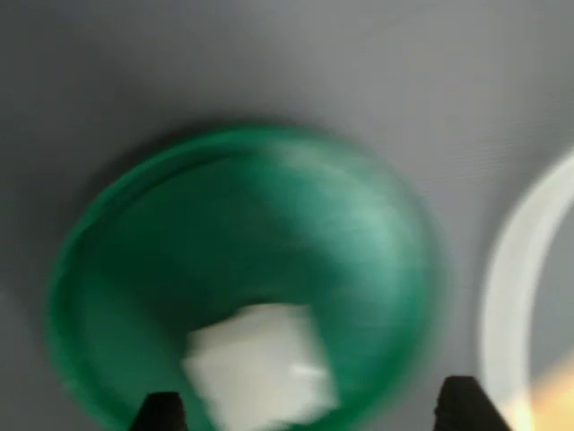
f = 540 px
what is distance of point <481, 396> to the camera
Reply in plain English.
Looking through the camera, point <481, 396> is about 10.0 cm away.

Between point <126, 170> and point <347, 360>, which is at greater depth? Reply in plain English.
Between point <126, 170> and point <347, 360>, the object deeper in the scene is point <347, 360>.

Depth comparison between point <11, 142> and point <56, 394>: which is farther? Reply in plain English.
Of point <11, 142> and point <56, 394>, the one sitting further away is point <56, 394>.

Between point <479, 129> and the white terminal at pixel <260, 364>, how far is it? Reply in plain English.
The white terminal at pixel <260, 364> and point <479, 129> are 7.6 cm apart.

